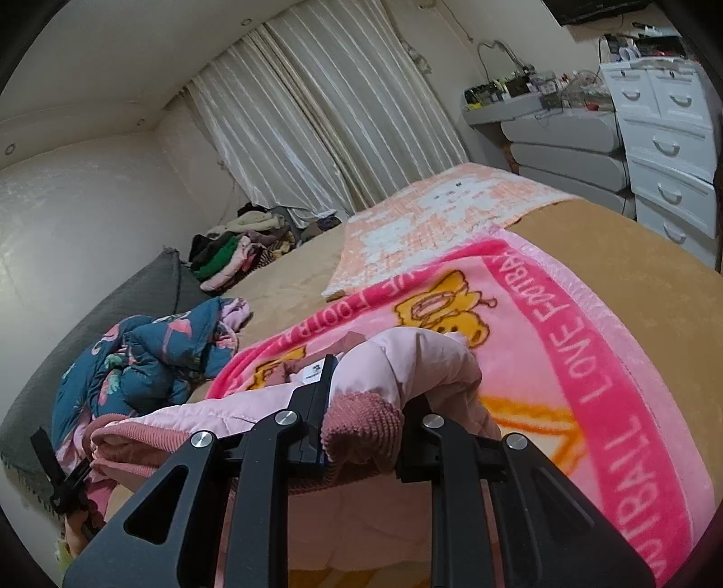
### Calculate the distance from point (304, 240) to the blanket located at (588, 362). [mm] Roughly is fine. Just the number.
2401

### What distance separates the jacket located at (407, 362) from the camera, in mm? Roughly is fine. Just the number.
94

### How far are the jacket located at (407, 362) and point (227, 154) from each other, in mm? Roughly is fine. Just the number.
2939

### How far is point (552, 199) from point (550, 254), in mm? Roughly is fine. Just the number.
270

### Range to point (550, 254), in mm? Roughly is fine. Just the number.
431

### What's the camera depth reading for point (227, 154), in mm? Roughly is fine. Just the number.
2276

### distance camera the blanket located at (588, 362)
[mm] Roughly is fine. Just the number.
243

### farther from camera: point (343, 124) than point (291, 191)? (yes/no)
no

